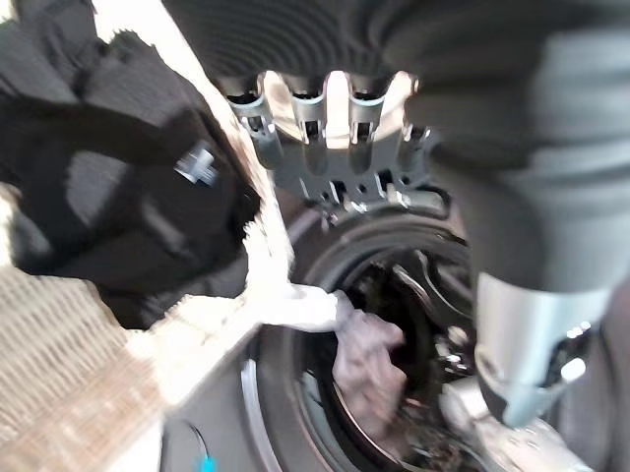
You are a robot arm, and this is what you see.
What is the depth value of the point at (x=149, y=253) (cm)? Answer: That's 21.1 cm.
Give me the depth of the point at (x=270, y=234). (in cm) Answer: Estimated at 34.5 cm.
Pick the farther one: the point at (x=601, y=326) or the point at (x=109, y=121). Answer: The point at (x=601, y=326) lies farther out.
Kindly provide the distance between the point at (x=149, y=253) and the point at (x=408, y=129). (in cm) Answer: I'd say 18.1 cm.
Which has the lower depth value, the point at (x=224, y=185) or the point at (x=408, y=129)? Answer: That would be the point at (x=408, y=129).
Compute the norm of the vector from the point at (x=224, y=185) to the point at (x=109, y=121). (in cm) Answer: The distance is about 8.4 cm.
